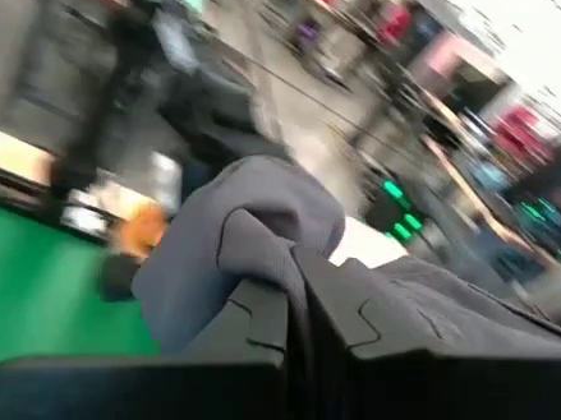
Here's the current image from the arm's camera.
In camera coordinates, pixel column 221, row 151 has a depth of 1.2 feet.
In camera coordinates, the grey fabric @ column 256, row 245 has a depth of 0.3 feet.
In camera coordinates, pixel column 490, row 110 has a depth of 12.9 feet.
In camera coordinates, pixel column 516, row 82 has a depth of 12.7 feet.
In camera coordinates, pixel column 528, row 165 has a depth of 11.7 feet.
